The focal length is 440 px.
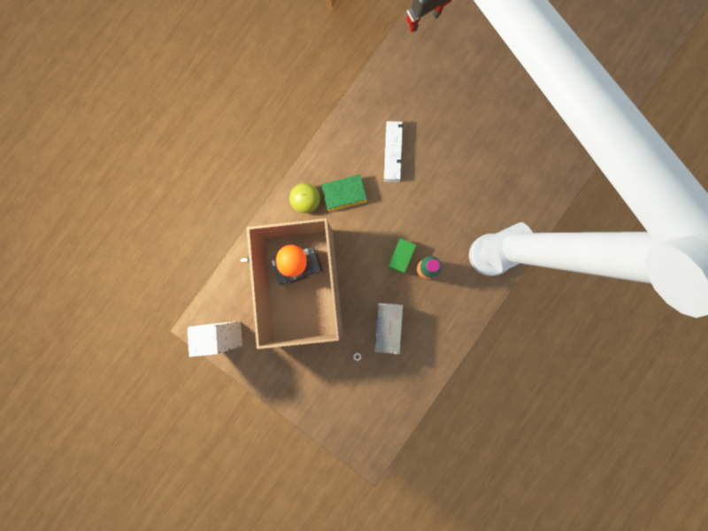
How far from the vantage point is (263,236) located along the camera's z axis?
122.1 centimetres

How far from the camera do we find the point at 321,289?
4.065ft

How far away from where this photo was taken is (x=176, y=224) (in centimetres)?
212.3

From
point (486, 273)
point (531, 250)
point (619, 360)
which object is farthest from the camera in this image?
point (619, 360)

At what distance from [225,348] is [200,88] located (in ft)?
5.240

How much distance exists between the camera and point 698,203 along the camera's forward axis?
46.5cm

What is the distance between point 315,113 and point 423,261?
4.264ft

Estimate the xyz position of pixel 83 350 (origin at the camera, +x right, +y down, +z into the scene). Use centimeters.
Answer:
(-128.7, 40.2, 208.9)

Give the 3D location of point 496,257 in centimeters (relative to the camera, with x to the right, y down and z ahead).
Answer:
(33.2, -2.0, 102.1)

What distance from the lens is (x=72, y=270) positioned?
212.4cm

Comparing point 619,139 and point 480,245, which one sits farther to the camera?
point 480,245

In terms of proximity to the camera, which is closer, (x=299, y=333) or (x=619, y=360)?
(x=299, y=333)

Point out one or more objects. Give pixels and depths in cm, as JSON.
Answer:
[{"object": "box", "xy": [388, 328], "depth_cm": 115.0}, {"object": "sponge", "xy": [344, 193], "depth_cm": 122.2}, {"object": "bottle", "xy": [429, 267], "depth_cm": 109.6}]

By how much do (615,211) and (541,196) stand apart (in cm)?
106.7

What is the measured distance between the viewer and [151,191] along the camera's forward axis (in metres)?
2.142

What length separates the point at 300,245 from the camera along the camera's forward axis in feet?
4.107

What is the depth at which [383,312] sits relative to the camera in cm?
115.4

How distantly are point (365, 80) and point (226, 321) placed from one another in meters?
0.809
